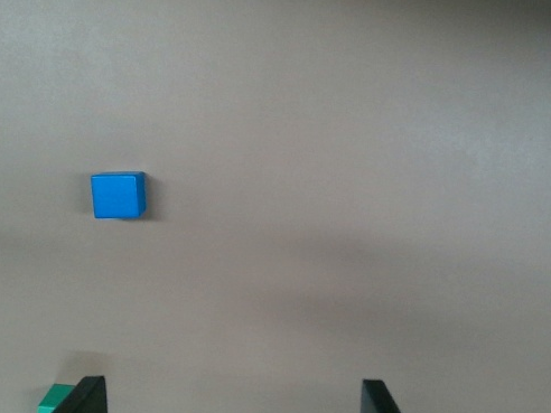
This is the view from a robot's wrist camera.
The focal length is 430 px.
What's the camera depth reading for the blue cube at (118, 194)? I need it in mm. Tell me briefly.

Roughly 482 millimetres from the viewpoint.

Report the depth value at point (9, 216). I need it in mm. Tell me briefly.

Close to 521 millimetres.

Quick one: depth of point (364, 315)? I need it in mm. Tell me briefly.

594 millimetres, roughly.

